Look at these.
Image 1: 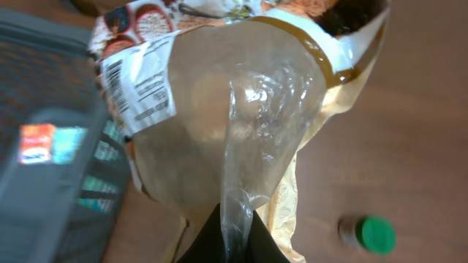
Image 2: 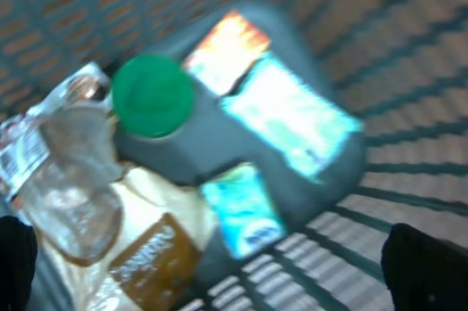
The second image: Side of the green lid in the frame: left.
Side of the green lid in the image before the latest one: right.
